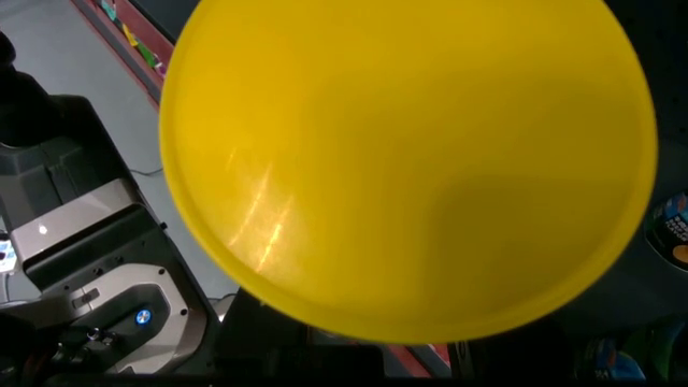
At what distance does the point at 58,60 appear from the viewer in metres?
1.56

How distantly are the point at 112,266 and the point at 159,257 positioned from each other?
0.06m

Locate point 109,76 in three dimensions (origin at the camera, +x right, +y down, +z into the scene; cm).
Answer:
(-101.7, -51.6, 152.7)

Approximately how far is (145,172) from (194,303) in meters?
1.20

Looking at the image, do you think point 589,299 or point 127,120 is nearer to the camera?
point 589,299

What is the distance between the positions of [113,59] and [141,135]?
428 mm

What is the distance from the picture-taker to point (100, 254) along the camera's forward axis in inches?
17.53

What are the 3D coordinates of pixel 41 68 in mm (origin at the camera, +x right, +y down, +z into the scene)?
(-1323, -559, 1543)

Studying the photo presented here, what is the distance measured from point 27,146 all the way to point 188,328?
34.9cm

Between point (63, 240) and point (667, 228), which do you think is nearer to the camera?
point (667, 228)

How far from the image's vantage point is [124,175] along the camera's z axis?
48.7 cm

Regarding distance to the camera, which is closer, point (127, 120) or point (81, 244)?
point (81, 244)

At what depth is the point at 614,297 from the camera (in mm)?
279

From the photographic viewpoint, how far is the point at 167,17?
1.677ft

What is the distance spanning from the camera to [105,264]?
44.0 cm

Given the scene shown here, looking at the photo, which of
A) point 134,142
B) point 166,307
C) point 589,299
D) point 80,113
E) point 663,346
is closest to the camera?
point 663,346

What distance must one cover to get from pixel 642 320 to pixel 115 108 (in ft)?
5.77

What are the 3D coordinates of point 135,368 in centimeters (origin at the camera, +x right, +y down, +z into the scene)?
(-22.2, 18.7, 37.8)

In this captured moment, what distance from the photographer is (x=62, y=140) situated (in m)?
0.50

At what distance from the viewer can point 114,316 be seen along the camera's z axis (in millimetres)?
405

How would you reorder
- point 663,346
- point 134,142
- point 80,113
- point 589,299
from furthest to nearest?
point 134,142 → point 80,113 → point 589,299 → point 663,346

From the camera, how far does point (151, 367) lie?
0.38 m

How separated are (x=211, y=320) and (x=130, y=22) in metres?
0.47
